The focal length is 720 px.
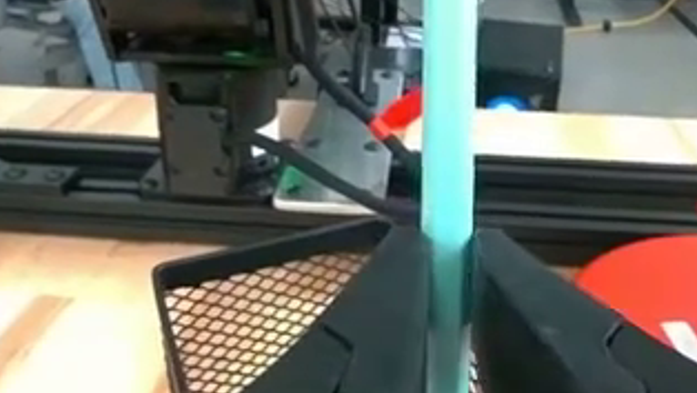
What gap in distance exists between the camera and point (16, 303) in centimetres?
30.5

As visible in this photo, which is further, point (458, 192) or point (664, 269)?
point (664, 269)

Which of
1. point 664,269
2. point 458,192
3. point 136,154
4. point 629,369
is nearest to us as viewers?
point 629,369

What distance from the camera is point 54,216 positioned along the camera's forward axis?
1.136 feet

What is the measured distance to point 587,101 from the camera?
2.548 metres

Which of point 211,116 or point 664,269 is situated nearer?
point 664,269

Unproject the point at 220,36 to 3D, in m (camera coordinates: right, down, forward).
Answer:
(-0.053, -0.067, 0.301)

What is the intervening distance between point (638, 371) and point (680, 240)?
0.249m

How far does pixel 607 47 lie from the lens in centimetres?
311.2

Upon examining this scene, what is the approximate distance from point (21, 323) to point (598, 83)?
270.3 cm

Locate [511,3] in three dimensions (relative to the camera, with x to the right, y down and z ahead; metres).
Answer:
(0.835, -0.985, 3.558)

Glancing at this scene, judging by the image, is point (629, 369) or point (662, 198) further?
point (662, 198)

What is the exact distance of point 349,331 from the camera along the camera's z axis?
72mm

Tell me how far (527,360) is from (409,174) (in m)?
0.276

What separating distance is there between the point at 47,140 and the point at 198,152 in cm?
11.8

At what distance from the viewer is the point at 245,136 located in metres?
0.332

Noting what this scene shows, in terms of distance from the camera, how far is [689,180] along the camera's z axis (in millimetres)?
349

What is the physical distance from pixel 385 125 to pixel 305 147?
0.154 ft

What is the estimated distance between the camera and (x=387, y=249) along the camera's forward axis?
94 mm

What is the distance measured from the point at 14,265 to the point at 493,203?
8.66 inches

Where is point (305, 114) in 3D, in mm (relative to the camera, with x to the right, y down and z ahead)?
(-23, -46, 398)

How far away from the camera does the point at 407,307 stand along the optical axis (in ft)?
0.256

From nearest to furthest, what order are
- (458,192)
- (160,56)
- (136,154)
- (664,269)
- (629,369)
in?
1. (629,369)
2. (458,192)
3. (664,269)
4. (160,56)
5. (136,154)
